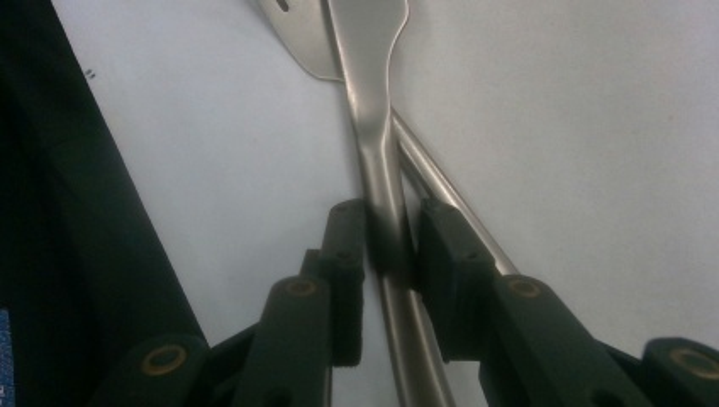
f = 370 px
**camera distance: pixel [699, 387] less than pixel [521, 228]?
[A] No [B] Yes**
B

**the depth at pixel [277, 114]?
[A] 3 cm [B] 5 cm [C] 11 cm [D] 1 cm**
C

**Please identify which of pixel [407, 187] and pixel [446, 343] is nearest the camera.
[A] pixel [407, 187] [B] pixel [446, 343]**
B

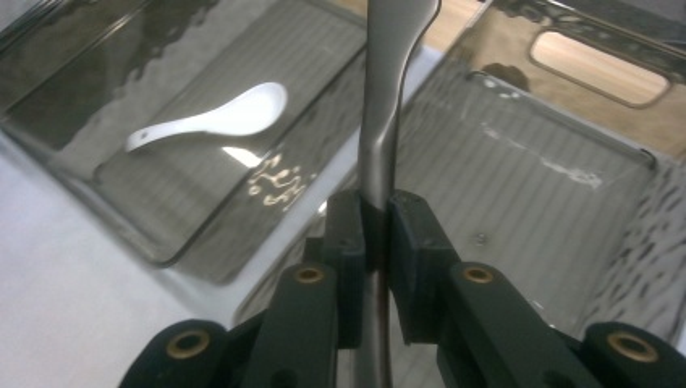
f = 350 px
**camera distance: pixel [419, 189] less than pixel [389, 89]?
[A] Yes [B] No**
B

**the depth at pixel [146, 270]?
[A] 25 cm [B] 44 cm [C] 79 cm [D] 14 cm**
A

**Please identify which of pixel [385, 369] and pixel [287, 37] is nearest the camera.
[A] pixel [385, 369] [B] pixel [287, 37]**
A

